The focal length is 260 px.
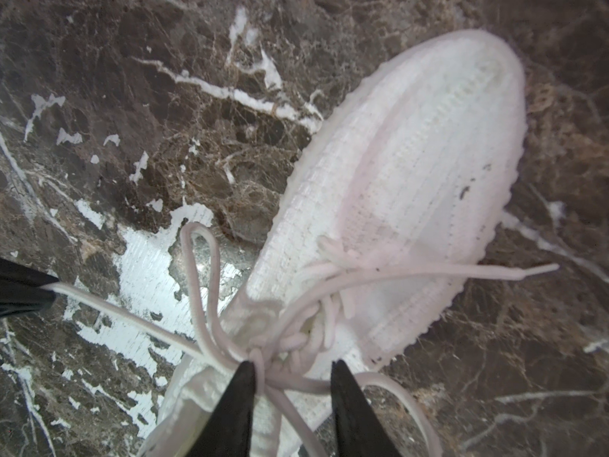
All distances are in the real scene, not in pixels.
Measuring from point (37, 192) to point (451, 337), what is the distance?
28.1 cm

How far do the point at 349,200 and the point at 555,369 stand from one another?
13.8 cm

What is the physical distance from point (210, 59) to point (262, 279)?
118 mm

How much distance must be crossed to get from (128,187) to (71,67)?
7.8 cm

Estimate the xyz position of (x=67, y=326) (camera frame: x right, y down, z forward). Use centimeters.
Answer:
(-18.0, 6.9, 18.5)

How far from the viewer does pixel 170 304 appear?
16.7 centimetres

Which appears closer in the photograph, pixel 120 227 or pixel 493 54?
pixel 493 54

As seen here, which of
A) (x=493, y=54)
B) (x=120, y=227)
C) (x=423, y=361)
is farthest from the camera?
(x=120, y=227)

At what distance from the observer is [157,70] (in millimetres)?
146

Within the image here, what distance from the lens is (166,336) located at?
6.57 inches

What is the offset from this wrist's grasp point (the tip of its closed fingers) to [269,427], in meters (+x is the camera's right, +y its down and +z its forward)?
(-0.009, 0.023, 0.006)

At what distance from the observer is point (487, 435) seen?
5.69 inches

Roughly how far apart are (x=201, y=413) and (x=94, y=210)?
144 millimetres

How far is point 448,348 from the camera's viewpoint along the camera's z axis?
141 mm

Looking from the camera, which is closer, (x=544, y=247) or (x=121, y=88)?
(x=544, y=247)

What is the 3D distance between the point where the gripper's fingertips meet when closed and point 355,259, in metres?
0.05

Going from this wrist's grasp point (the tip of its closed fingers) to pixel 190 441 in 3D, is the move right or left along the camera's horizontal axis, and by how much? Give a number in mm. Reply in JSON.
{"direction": "left", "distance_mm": 41}

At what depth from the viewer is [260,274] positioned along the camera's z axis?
111mm

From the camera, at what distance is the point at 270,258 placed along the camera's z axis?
4.32 inches

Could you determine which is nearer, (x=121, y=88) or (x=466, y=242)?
(x=466, y=242)

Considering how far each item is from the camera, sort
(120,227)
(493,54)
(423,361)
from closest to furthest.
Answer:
(493,54), (423,361), (120,227)

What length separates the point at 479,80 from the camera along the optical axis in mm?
95

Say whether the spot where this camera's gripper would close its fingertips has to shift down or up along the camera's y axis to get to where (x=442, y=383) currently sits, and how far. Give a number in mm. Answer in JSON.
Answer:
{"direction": "down", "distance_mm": 30}

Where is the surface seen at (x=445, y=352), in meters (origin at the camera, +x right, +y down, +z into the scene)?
(0.076, 0.063, 0.142)

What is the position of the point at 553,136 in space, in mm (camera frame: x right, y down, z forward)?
(113, -39, 121)

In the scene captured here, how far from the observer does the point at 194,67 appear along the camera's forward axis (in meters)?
0.14
